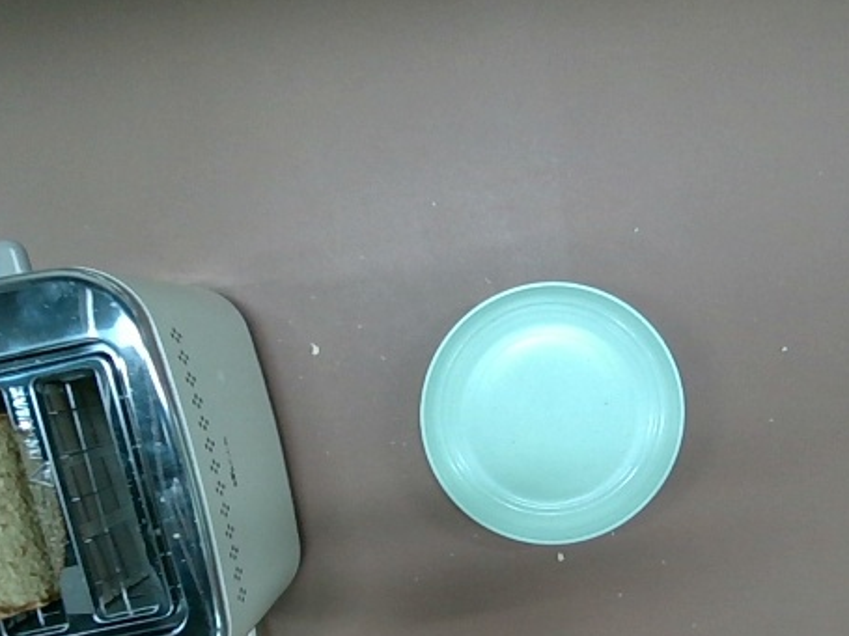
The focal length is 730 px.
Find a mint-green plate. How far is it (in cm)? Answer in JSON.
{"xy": [553, 392], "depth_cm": 55.8}
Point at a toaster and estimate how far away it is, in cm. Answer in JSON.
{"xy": [125, 383], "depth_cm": 38.1}
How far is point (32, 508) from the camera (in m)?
0.395
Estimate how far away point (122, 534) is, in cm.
40.5
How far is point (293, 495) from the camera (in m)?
0.573
